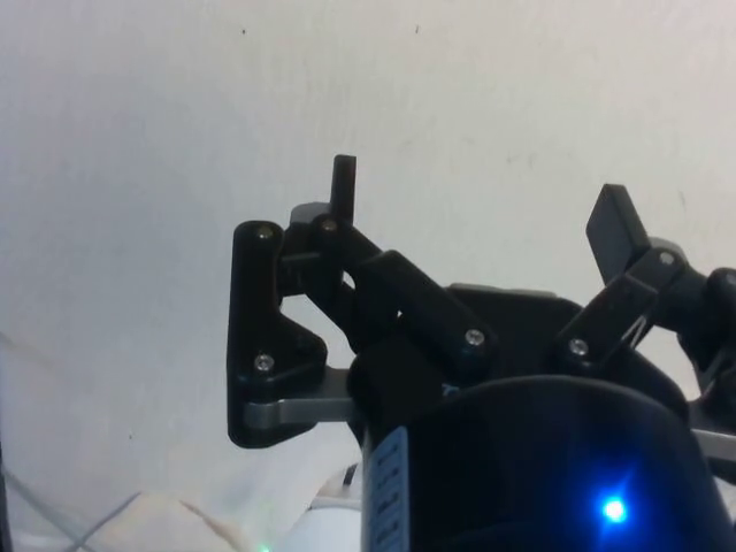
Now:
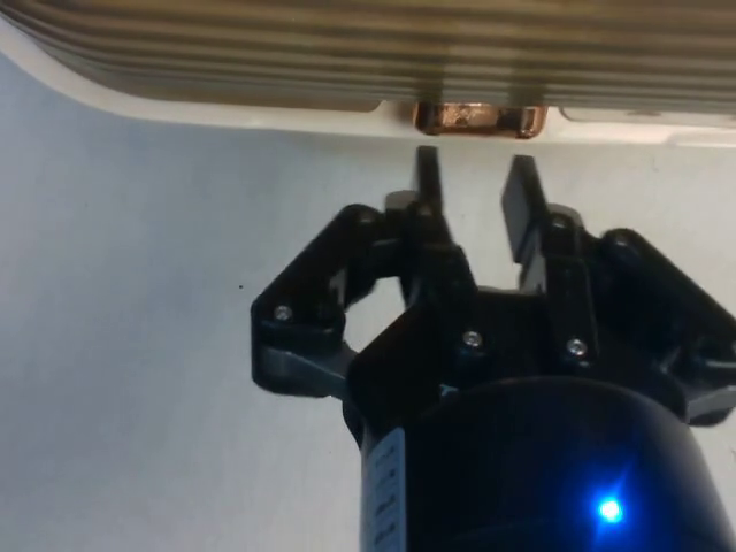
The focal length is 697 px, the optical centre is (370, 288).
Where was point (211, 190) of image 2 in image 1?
out of view
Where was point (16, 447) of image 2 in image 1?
[60, 188]
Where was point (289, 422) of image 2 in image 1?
[292, 167]
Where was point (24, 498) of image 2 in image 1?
[70, 235]
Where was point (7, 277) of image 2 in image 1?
[41, 24]
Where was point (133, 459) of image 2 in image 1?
[160, 200]
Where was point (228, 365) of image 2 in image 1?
[236, 111]
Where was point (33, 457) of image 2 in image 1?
[75, 197]
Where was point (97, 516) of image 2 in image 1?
[133, 253]
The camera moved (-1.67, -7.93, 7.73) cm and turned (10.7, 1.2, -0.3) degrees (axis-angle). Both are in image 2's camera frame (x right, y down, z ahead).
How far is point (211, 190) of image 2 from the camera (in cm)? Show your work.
Same point in image 1: out of view, so can't triangulate
Depth by eye ~ 39.0 cm
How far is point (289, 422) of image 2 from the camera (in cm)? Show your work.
Same point in image 1: (292, 167)
Lens distortion: small
With the camera's turn undone = (292, 167) rotated by (-10.7, -1.2, 0.3) degrees = (279, 298)
Parallax in y = 298 - 422 = -124 px
Pixels from centre = 298 - 288 = 10 px
Depth = (focal length * move down - pixels from centre * move ahead) / parallax = (697 * (-7.93) - 10 * 7.73) / (-124) = (-5527.21 - 77.3) / (-124) = -5604.51 / (-124) = 45.2 cm
